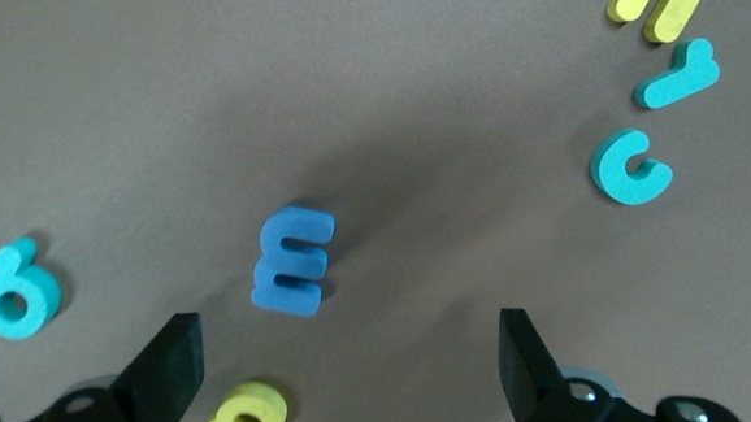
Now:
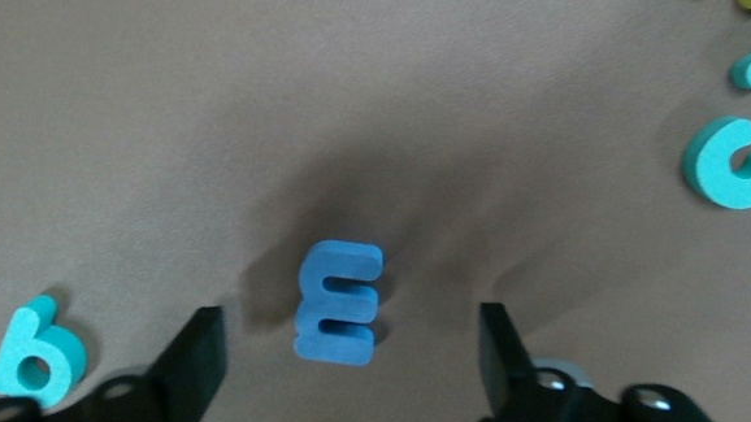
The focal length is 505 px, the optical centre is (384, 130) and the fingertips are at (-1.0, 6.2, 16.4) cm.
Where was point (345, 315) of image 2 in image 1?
[297, 272]
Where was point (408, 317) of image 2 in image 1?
[353, 278]
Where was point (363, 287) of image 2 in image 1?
[315, 249]
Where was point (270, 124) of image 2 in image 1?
[246, 101]
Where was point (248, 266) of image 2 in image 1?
[217, 226]
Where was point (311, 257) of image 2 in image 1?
[272, 220]
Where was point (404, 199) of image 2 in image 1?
[357, 176]
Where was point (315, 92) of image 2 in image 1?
[287, 77]
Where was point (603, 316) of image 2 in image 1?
[517, 287]
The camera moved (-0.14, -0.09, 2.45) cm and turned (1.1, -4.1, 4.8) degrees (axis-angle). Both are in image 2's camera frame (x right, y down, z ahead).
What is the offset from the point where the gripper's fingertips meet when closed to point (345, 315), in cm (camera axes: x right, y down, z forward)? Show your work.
Match in image 1: (297, 272)
Lens distortion: small
Without the rotation = (297, 272) rotated by (-1.1, 4.1, -4.8) degrees = (346, 286)
Parallax in y = 286 − 315 = -29 px
Pixels from centre = 286 − 130 = 156 px
Depth = (focal length × move down − pixels from centre × move ahead) ÷ parallax = (505 × (-0.09) − 156 × 2.45) ÷ (-29) = (-45.45 − 382.2) ÷ (-29) = -427.65 ÷ (-29) = 14.7 cm
Right of the camera = (x − centre x) × depth ÷ focal length = (345 − 384) × 14.7 ÷ 505 = -1.1 cm
Down from the camera = (y − centre y) × depth ÷ focal length = (315 − 130) × 14.7 ÷ 505 = 5.4 cm
From the fingertips = (right, down, depth) − fingertips = (-1.1, 5.4, 14.7) − (-1.0, 6.2, 16.4) = (-0.1, -0.8, -1.7) cm
If I closed now, would that point be between the fingertips? yes
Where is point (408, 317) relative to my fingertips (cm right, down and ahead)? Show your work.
Match in image 1: (353, 278)
Lens distortion: small
Without the rotation = (353, 278) rotated by (-1.1, 4.1, -4.8) degrees = (402, 289)
Parallax in y = 289 − 317 = -28 px
Pixels from centre = 289 − 130 = 159 px
Depth = (focal length × move down − pixels from centre × move ahead) ÷ parallax = (505 × (-0.09) − 159 × 2.45) ÷ (-28) = (-45.45 − 389.55) ÷ (-28) = -435 ÷ (-28) = 15.5 cm
Right of the camera = (x − centre x) × depth ÷ focal length = (408 − 384) × 15.5 ÷ 505 = 0.7 cm
Down from the camera = (y − centre y) × depth ÷ focal length = (317 − 130) × 15.5 ÷ 505 = 5.7 cm
From the fingertips = (right, down, depth) − fingertips = (0.7, 5.7, 15.5) − (-1.0, 6.2, 16.4) = (1.7, -0.5, -0.9) cm
If I closed now, would that point be between the fingertips? yes
